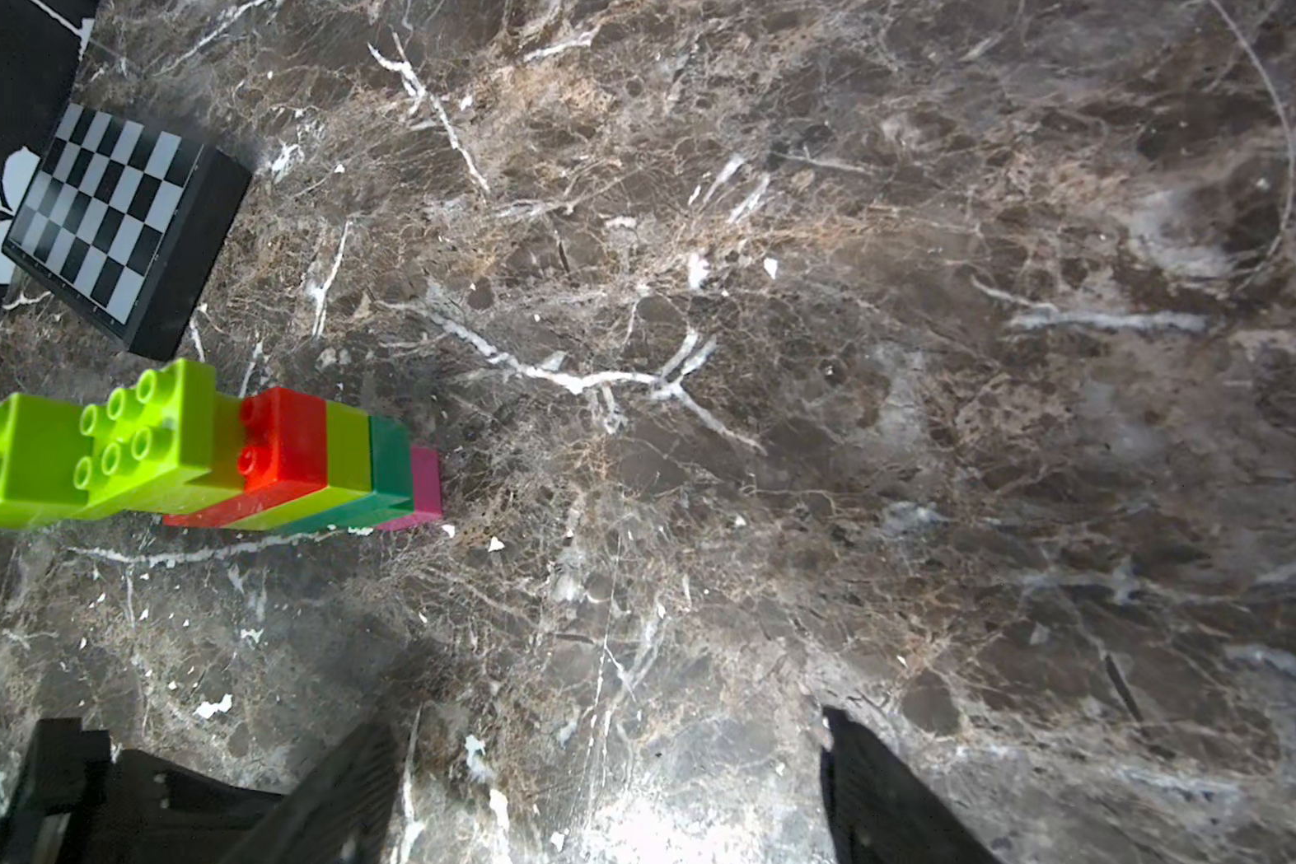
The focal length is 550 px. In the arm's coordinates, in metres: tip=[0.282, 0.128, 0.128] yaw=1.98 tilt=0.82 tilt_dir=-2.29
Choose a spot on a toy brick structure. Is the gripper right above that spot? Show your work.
Toy brick structure: at (289, 460)
Spot straight below the gripper: (744, 664)
Offset right in the picture ≈ -0.128 m
Offset up in the picture ≈ 0.062 m
Picture right, in the arm's axes = (cos(yaw), sin(yaw)) = (cos(1.98), sin(1.98)) = (-0.398, 0.917)
Picture up, in the arm's axes = (-sin(yaw), cos(yaw)) = (-0.917, -0.398)
Move = offset right × picture right + offset up × picture up = -0.128 × (-0.398, 0.917) + 0.062 × (-0.917, -0.398) = (-0.006, -0.142) m
New position = tip + move = (0.282, 0.128) + (-0.006, -0.142) = (0.276, -0.014) m
Length of the move = √((-0.006)² + (-0.142)²) = 0.142 m
Lined up (within 0.02 m)? 0.142 ≥ 0.02, so no
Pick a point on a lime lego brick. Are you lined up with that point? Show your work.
Lime lego brick: at (20, 443)
Spot straight below the gripper: (744, 664)
Offset right in the picture ≈ -0.178 m
Offset up in the picture ≈ 0.061 m
Picture right, in the arm's axes = (cos(yaw), sin(yaw)) = (cos(1.98), sin(1.98)) = (-0.398, 0.917)
Picture up, in the arm's axes = (-sin(yaw), cos(yaw)) = (-0.917, -0.398)
Move = offset right × picture right + offset up × picture up = -0.178 × (-0.398, 0.917) + 0.061 × (-0.917, -0.398) = (0.015, -0.188) m
New position = tip + move = (0.282, 0.128) + (0.015, -0.188) = (0.297, -0.060) m
Length of the move = √(0.015² + (-0.188)²) = 0.189 m
Lined up (within 0.02 m)? 0.189 ≥ 0.02, so no
